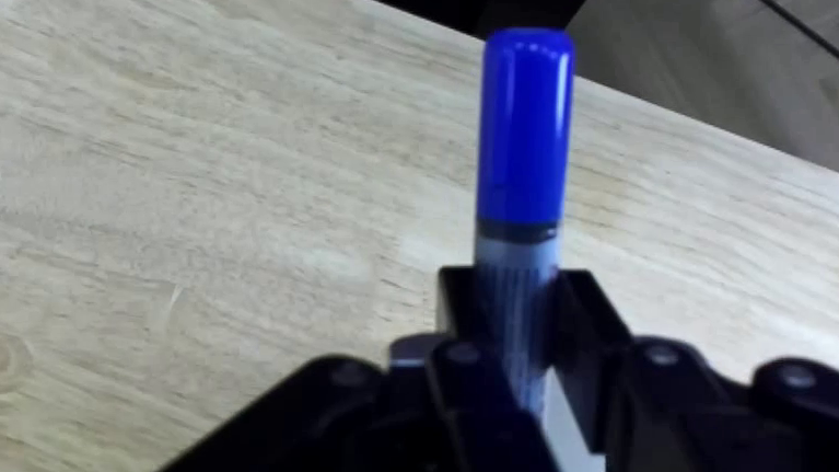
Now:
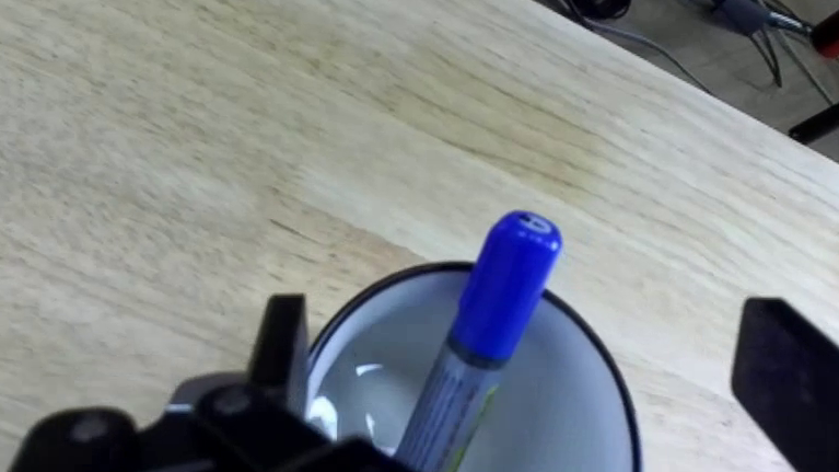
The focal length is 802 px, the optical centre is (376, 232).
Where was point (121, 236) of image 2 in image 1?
[285, 300]
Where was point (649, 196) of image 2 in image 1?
[671, 227]
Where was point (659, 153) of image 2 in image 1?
[681, 190]
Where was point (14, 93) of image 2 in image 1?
[209, 211]
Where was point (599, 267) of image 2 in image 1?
[627, 288]
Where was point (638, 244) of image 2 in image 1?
[661, 267]
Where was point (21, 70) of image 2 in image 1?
[211, 194]
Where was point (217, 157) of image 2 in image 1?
[341, 238]
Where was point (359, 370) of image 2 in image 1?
hidden
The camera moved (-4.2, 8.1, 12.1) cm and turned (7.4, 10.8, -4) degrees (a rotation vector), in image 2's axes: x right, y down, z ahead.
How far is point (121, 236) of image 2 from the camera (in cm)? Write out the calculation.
Match in image 1: (285, 300)
Lens distortion: small
Corrected for the turn = (285, 300) rotated by (-7.4, -10.8, 4) degrees = (114, 399)
Parallax in y = 399 - 236 = 163 px
Pixels from centre = 399 - 232 = 167 px
Depth = (focal length * move down - pixels from centre * move ahead) / parallax = (802 * 8.1 - 167 * 12.1) / 163 = (6496.2 - 2020.7) / 163 = 4475.5 / 163 = 27.5 cm
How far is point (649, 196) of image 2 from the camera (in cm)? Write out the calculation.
Match in image 1: (671, 227)
Lens distortion: small
Corrected for the turn = (671, 227) rotated by (-7.4, -10.8, 4) degrees = (507, 344)
Parallax in y = 344 - 196 = 148 px
Pixels from centre = 344 - 232 = 112 px
Depth = (focal length * move down - pixels from centre * move ahead) / parallax = (802 * 8.1 - 112 * 12.1) / 148 = (6496.2 - 1355.2) / 148 = 5141 / 148 = 34.7 cm
